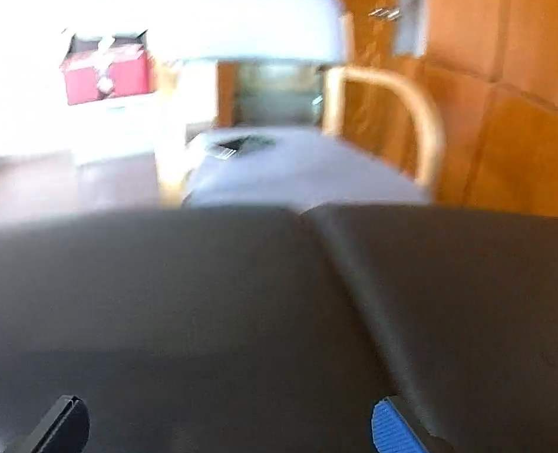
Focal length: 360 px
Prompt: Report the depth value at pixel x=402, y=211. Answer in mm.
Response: 389

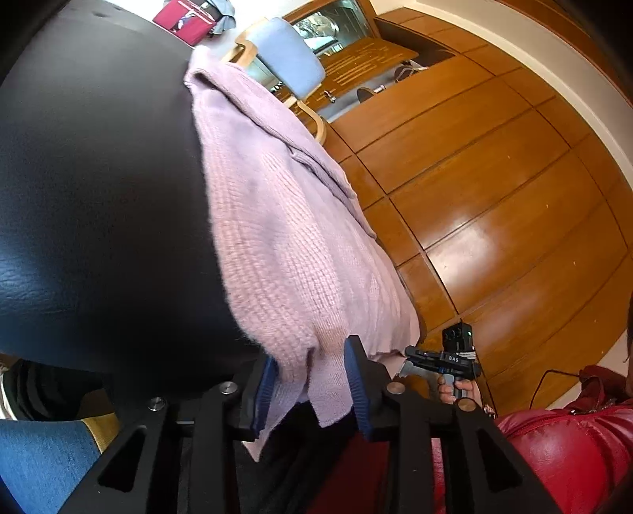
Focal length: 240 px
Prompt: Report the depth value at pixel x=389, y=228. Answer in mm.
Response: 1287

